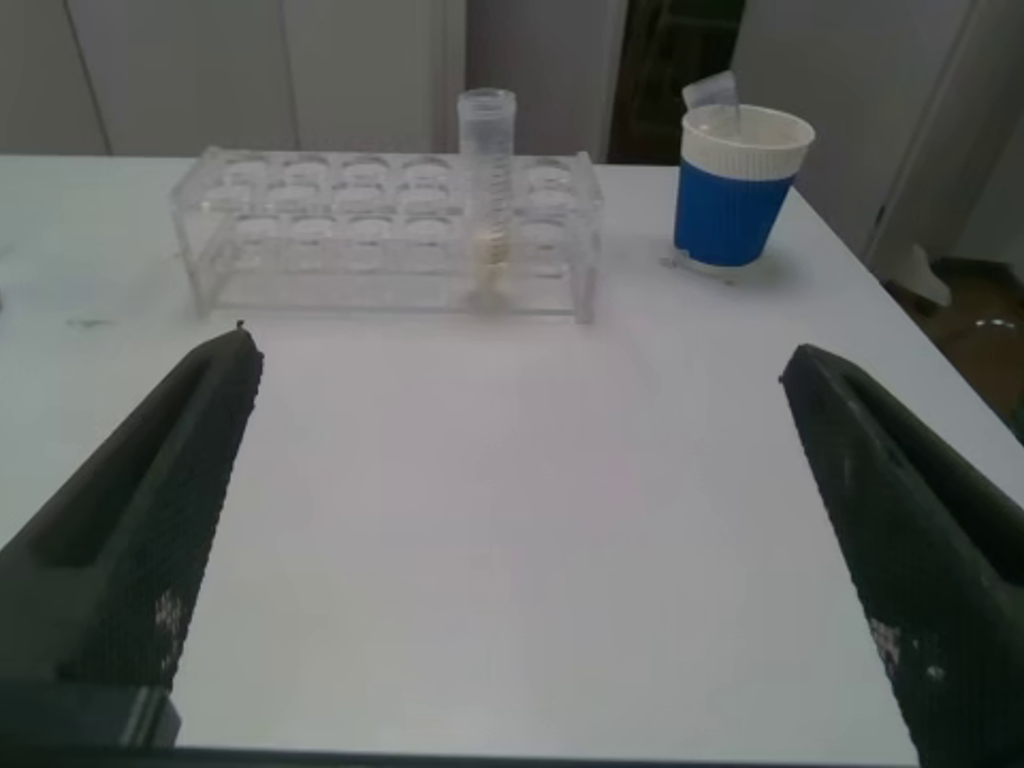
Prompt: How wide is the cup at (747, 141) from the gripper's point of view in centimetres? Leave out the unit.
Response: 6.4

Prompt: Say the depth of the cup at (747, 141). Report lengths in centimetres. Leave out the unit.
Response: 43.4

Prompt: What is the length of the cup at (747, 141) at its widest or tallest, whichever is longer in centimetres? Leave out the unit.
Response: 10.0

